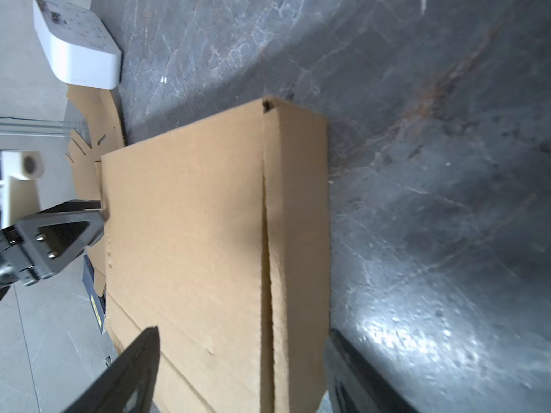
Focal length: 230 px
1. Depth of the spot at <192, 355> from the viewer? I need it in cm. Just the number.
15.6
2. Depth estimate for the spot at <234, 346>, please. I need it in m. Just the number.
0.128
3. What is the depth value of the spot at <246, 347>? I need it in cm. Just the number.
12.2
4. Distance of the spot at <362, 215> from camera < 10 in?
yes
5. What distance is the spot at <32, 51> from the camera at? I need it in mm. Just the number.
407
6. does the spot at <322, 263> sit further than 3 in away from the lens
yes
